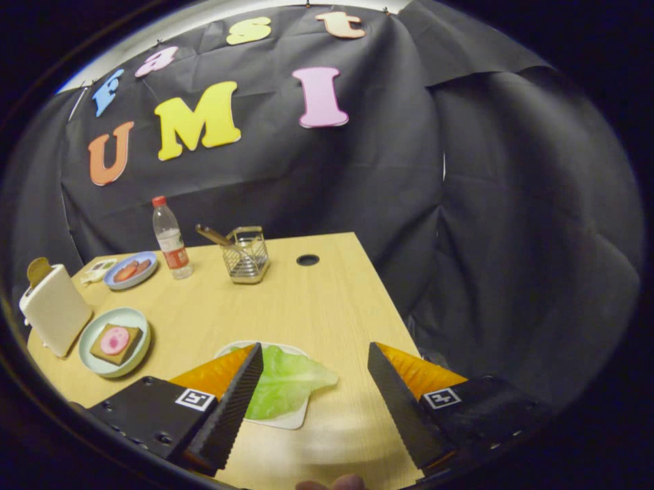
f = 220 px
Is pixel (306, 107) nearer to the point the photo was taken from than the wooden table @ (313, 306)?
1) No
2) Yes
1

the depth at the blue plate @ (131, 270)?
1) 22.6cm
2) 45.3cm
2

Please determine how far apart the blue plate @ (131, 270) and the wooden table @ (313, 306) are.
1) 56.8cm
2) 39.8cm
1

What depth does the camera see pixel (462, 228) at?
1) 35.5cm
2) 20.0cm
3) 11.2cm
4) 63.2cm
4

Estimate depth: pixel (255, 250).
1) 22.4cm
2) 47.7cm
2

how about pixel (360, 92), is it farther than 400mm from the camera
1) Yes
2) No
1

